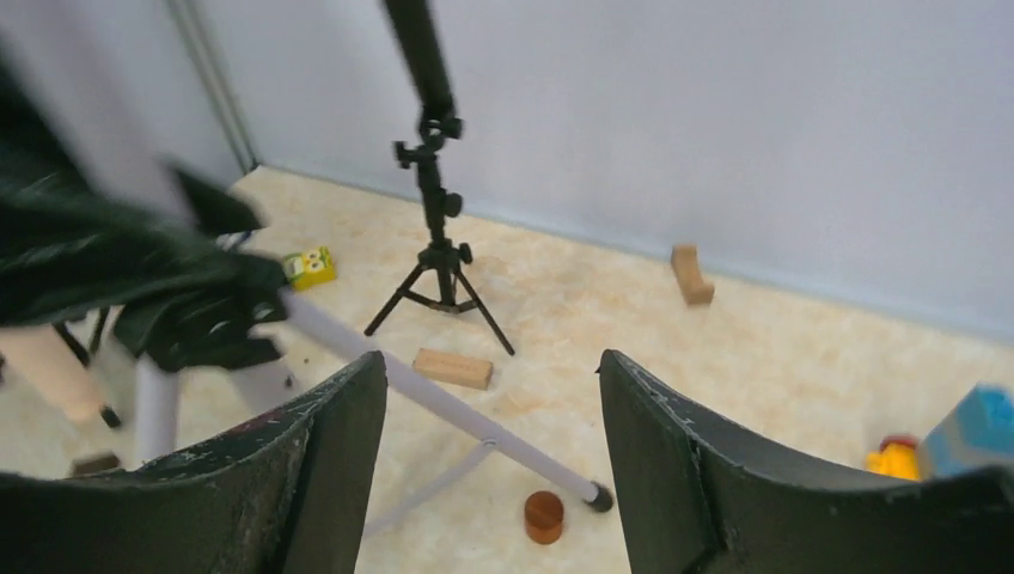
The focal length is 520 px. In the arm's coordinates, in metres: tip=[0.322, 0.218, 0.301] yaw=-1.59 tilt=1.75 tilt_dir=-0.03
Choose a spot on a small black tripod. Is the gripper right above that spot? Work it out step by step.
Small black tripod: at (441, 257)
Spot straight below the gripper: below the picture
Gap right in the picture ≈ -0.068 m
Gap up in the picture ≈ 0.303 m
Picture right, in the arm's axes = (cos(yaw), sin(yaw)) = (cos(-1.59), sin(-1.59)) = (-0.019, -1.000)
Picture up, in the arm's axes = (-sin(yaw), cos(yaw)) = (1.000, -0.019)
Move = gap right × picture right + gap up × picture up = -0.068 × (-0.019, -1.000) + 0.303 × (1.000, -0.019) = (0.304, 0.062) m
Goal = tip + move = (0.322, 0.218) + (0.304, 0.062) = (0.626, 0.280) m
Length of the move = √(0.304² + 0.062²) = 0.310 m
Lined up (within 0.02 m)? 0.310 ≥ 0.02, so no
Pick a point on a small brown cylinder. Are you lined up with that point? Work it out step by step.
Small brown cylinder: at (543, 505)
Spot straight below the gripper: below the picture
Gap right in the picture ≈ 0.017 m
Gap up in the picture ≈ 0.088 m
Picture right, in the arm's axes = (cos(yaw), sin(yaw)) = (cos(-1.59), sin(-1.59)) = (-0.019, -1.000)
Picture up, in the arm's axes = (-sin(yaw), cos(yaw)) = (1.000, -0.019)
Move = gap right × picture right + gap up × picture up = 0.017 × (-0.019, -1.000) + 0.088 × (1.000, -0.019) = (0.088, -0.019) m
Goal = tip + move = (0.322, 0.218) + (0.088, -0.019) = (0.410, 0.199) m
Length of the move = √(0.088² + (-0.019)²) = 0.090 m
Lined up (within 0.02 m)? 0.090 ≥ 0.02, so no
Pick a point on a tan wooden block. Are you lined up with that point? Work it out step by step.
Tan wooden block: at (449, 367)
Spot straight below the gripper: below the picture
Gap right in the picture ≈ -0.064 m
Gap up in the picture ≈ 0.233 m
Picture right, in the arm's axes = (cos(yaw), sin(yaw)) = (cos(-1.59), sin(-1.59)) = (-0.019, -1.000)
Picture up, in the arm's axes = (-sin(yaw), cos(yaw)) = (1.000, -0.019)
Move = gap right × picture right + gap up × picture up = -0.064 × (-0.019, -1.000) + 0.233 × (1.000, -0.019) = (0.234, 0.060) m
Goal = tip + move = (0.322, 0.218) + (0.234, 0.060) = (0.556, 0.278) m
Length of the move = √(0.234² + 0.060²) = 0.242 m
Lined up (within 0.02 m)? 0.242 ≥ 0.02, so no
